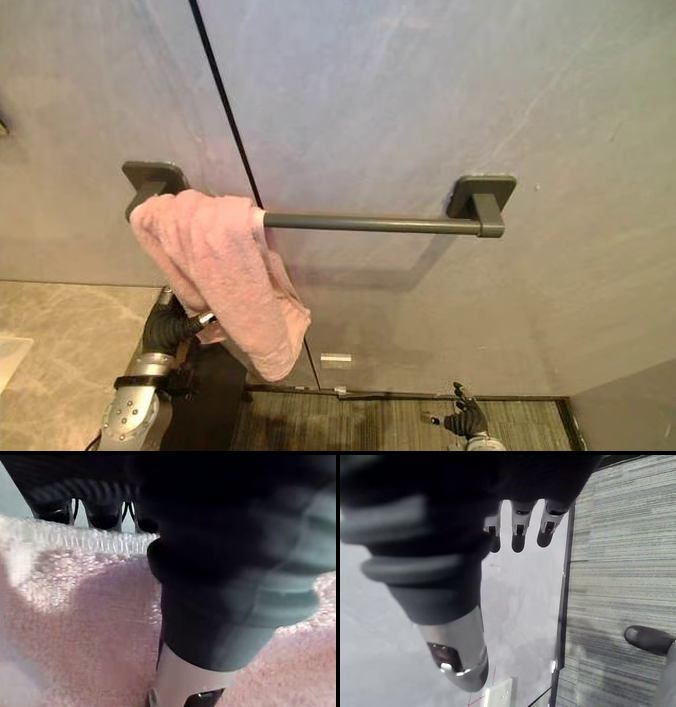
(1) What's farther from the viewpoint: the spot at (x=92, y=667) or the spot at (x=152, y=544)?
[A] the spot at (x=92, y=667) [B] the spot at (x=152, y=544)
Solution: A
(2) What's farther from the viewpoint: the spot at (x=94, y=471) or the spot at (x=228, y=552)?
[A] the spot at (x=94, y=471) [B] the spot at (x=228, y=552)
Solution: A
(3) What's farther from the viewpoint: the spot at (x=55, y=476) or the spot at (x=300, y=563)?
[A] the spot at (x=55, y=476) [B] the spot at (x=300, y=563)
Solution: A
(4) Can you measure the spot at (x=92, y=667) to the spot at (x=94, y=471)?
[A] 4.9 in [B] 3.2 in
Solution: B
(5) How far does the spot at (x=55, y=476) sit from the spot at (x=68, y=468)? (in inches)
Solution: 0.4 in.
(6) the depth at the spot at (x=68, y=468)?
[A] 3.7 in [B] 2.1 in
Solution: A
